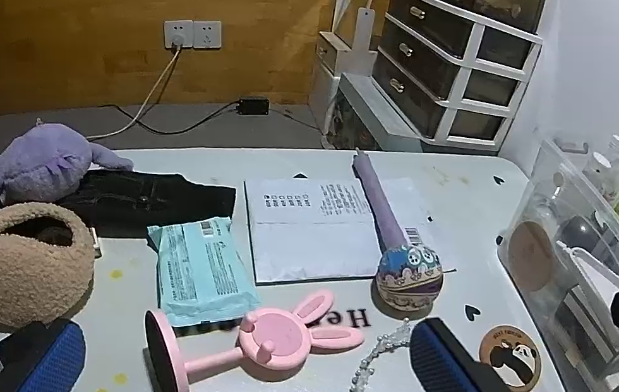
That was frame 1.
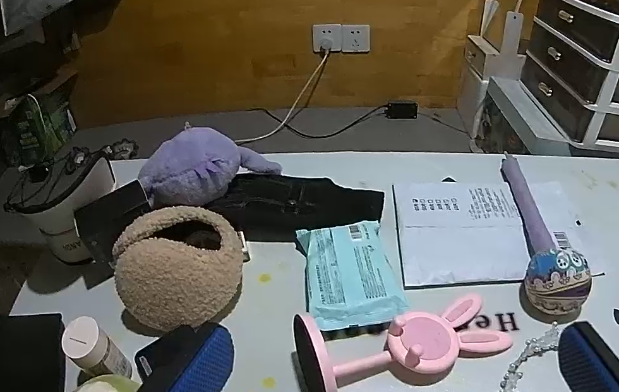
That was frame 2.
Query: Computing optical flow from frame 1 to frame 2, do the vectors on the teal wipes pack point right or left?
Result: Right
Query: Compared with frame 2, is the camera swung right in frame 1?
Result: Yes
